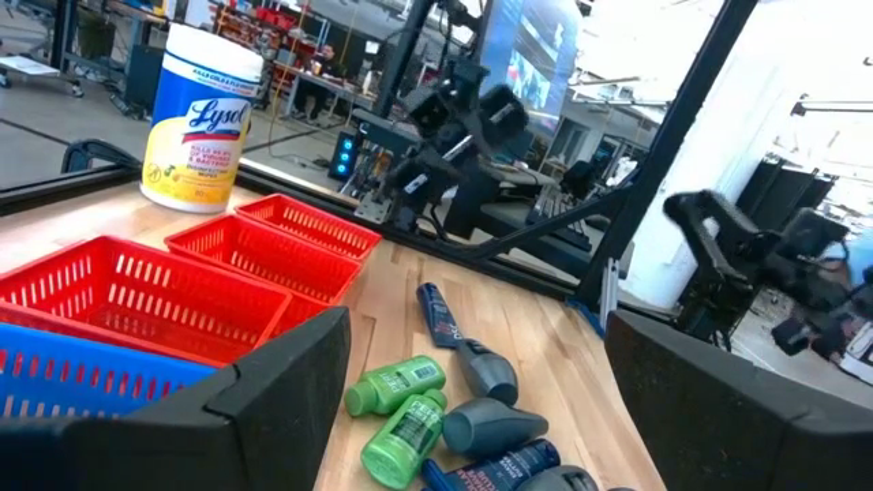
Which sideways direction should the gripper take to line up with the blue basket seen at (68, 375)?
Left.
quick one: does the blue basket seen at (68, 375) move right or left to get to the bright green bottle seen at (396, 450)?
Right.
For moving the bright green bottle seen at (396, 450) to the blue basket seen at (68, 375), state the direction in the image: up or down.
Up.
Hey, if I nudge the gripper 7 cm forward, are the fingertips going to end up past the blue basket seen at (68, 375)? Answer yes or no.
No.
